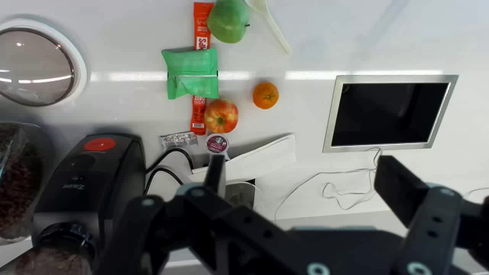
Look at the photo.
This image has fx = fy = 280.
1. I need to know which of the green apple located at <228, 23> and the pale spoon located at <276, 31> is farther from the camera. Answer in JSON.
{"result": "pale spoon"}
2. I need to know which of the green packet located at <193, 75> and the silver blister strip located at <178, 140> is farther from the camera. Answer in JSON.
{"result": "silver blister strip"}
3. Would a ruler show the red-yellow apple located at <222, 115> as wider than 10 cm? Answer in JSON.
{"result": false}
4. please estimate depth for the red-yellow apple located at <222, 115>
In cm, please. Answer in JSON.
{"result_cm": 52.9}
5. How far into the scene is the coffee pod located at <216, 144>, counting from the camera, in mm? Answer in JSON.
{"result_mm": 562}
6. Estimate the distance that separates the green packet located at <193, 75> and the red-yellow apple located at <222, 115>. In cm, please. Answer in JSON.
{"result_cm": 9.1}
